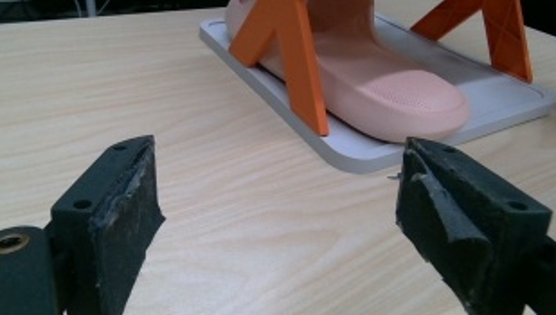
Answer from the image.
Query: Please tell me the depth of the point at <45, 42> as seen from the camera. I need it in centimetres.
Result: 35 centimeters
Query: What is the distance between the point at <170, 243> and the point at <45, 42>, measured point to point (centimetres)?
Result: 28 centimeters
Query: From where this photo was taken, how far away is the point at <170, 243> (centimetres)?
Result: 19 centimeters
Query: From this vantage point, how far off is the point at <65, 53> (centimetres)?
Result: 34 centimeters
